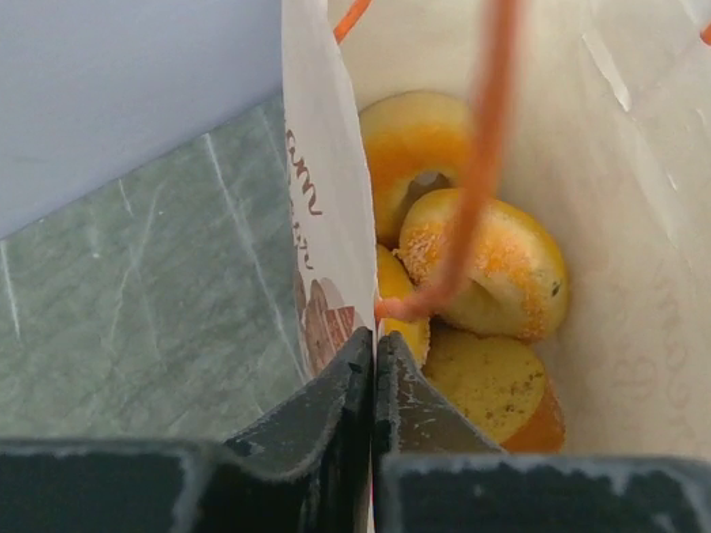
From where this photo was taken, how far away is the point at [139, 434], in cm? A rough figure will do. ~35 cm
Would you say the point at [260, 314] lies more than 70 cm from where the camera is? no
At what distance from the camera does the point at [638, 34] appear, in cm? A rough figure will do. ~20 cm
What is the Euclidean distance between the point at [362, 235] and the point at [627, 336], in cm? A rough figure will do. ~14 cm
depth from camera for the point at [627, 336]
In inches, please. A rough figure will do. ~9 in
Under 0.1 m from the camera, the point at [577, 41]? no
